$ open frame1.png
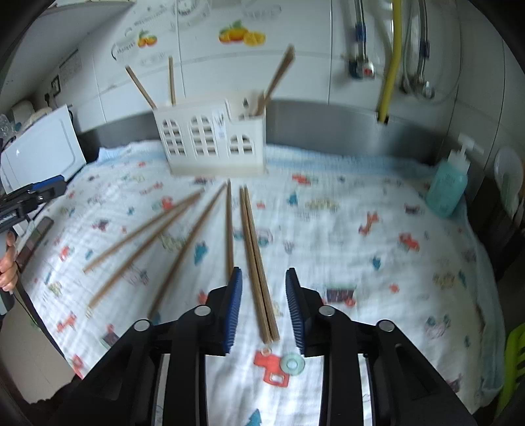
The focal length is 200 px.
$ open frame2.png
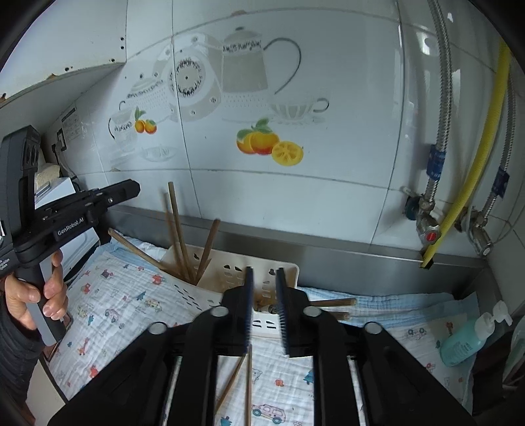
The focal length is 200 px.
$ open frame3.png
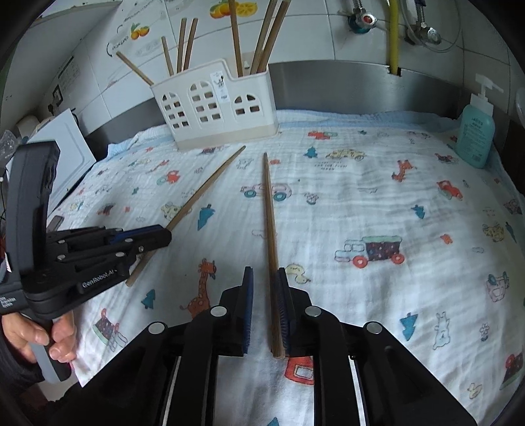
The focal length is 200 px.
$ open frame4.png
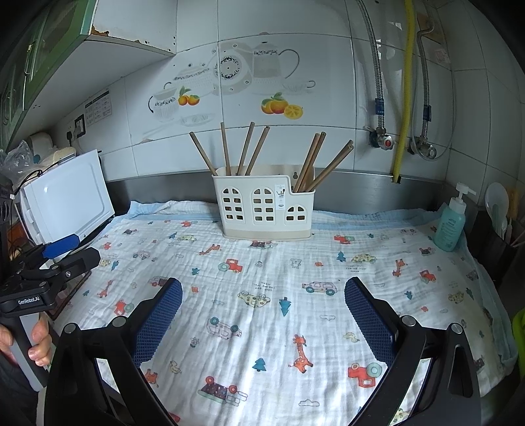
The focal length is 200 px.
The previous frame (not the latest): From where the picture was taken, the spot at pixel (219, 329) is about 7.3 cm away.
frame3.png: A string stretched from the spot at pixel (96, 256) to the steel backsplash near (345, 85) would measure 44.5 cm.
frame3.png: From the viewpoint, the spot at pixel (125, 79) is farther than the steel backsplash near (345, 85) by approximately 5.8 cm.
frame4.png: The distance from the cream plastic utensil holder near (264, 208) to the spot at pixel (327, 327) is 24.0 cm.
